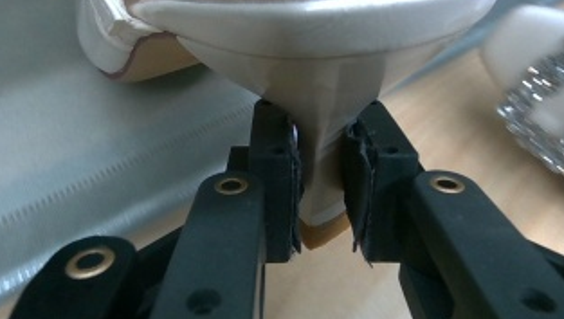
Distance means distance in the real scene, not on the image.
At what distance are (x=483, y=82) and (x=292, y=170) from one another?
0.579ft

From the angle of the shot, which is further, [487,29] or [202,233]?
[487,29]

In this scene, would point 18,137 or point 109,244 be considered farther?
point 18,137

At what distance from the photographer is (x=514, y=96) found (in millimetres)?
164

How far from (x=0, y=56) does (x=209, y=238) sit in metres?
0.176

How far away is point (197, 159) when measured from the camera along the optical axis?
0.543ft

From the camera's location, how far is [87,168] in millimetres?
158

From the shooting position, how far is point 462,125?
7.78 inches

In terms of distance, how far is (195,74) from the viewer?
0.619 feet

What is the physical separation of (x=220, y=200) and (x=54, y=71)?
0.149m

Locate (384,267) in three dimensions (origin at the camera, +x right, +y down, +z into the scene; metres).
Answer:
(0.041, 0.042, 0.156)

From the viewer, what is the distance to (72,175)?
15.5 cm

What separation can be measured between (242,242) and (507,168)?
0.555 ft

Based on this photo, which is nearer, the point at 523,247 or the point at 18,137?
the point at 523,247

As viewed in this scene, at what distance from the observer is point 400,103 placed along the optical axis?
0.653 ft

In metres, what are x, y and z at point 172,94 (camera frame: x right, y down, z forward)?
(-0.051, -0.030, 0.181)

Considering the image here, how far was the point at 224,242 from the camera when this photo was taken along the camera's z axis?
64 millimetres

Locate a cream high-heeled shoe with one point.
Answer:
(312,4)
